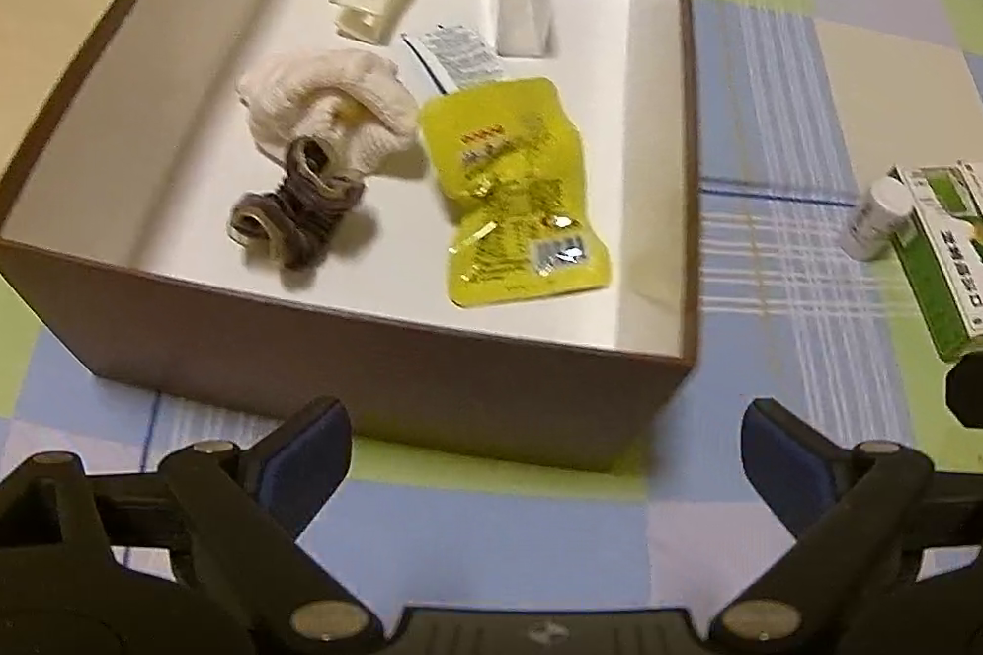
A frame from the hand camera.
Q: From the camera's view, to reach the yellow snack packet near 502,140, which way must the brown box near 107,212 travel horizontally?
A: Right
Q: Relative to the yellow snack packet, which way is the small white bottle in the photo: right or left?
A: Right
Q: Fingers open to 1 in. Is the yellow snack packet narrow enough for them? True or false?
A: False
